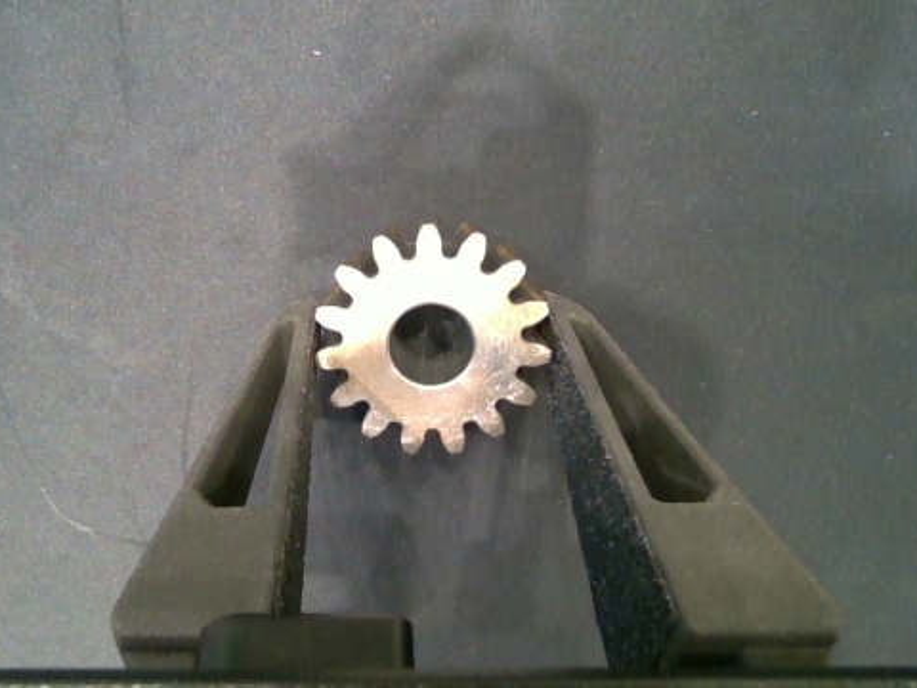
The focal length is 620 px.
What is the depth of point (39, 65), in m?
0.130
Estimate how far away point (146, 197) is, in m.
0.135
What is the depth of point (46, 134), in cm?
13.3
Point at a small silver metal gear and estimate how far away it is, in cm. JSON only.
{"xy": [434, 278], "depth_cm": 11.3}
